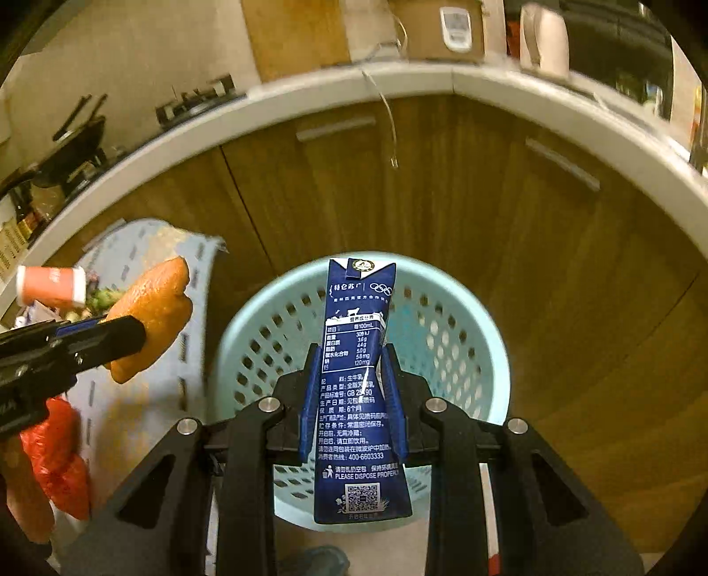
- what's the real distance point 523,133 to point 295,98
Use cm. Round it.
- 37 centimetres
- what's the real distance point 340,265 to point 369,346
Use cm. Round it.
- 5 centimetres
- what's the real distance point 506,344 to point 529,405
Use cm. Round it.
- 18 centimetres
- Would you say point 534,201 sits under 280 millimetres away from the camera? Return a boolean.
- false
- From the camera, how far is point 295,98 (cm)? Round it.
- 35 centimetres
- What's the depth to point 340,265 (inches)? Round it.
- 6 inches
